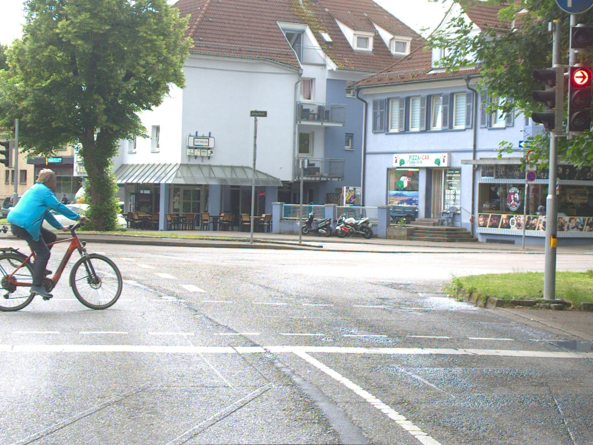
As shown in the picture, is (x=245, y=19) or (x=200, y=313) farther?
(x=245, y=19)

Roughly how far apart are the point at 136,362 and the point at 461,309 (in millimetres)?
8136

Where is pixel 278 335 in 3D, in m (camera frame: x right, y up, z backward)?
(-0.20, -1.23, -13.97)

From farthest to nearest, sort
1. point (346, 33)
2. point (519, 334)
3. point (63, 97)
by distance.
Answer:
1. point (346, 33)
2. point (63, 97)
3. point (519, 334)

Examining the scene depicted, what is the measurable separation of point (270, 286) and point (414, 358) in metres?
9.52

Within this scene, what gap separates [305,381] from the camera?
34.4 feet

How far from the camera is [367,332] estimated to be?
1441cm

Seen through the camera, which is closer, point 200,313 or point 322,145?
point 200,313

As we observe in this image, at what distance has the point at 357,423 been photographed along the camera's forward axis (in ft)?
28.6

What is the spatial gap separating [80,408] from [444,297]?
12.7 m

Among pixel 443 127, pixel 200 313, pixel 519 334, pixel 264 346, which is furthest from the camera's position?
pixel 443 127

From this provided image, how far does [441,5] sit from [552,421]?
18.1 m

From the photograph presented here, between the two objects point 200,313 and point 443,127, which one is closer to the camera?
point 200,313

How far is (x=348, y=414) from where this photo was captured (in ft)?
29.3

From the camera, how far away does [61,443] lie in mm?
7795

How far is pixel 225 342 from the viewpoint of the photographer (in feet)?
43.6

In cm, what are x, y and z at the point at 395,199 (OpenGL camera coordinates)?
(475, 109, -6129)

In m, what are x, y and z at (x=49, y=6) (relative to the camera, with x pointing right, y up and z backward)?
(-8.25, 7.17, -42.30)

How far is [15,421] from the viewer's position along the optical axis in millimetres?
8511

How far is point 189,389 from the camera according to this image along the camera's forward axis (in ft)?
32.4

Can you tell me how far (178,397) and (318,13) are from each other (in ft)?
205

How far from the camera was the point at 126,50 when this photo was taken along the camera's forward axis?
139 ft

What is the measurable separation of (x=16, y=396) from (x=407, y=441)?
10.3 feet
